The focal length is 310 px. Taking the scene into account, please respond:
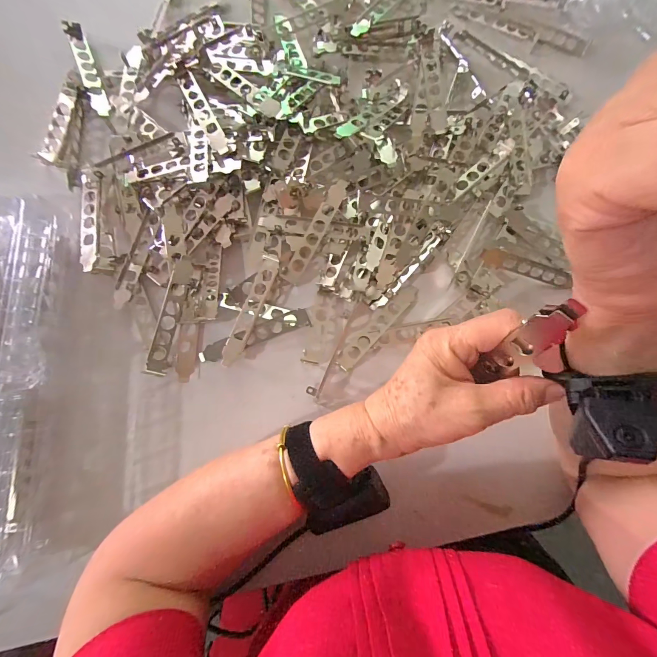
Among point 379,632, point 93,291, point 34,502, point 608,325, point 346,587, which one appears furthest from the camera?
point 93,291

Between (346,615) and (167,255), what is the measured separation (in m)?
0.338

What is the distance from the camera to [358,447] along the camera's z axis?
227 mm

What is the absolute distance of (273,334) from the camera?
329 millimetres

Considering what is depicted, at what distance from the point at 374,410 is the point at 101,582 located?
21.7 cm

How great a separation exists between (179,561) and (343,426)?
0.143 m

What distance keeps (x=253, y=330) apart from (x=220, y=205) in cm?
14.0

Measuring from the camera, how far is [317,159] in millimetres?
351

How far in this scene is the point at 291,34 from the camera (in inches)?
15.40

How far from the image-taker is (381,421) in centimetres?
22.4

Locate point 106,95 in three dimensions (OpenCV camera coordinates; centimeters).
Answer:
(-26.8, -28.0, 37.8)

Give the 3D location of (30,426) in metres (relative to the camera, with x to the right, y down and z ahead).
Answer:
(-0.267, 0.088, 0.281)

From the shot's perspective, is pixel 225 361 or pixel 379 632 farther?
pixel 225 361

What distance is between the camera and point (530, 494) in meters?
0.315

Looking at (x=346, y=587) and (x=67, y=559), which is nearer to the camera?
(x=346, y=587)

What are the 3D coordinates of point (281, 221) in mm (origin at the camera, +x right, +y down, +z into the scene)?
(-50, -116, 340)

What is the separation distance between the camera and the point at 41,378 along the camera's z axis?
0.287 m

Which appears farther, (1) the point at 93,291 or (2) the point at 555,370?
(1) the point at 93,291

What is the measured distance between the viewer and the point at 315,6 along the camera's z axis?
39.8cm

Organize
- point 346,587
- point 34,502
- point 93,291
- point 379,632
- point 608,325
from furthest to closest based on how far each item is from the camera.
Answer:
point 93,291 > point 34,502 > point 346,587 > point 379,632 > point 608,325

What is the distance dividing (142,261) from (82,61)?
27.7cm

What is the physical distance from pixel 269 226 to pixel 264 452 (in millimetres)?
229

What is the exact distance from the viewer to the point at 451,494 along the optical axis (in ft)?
1.047
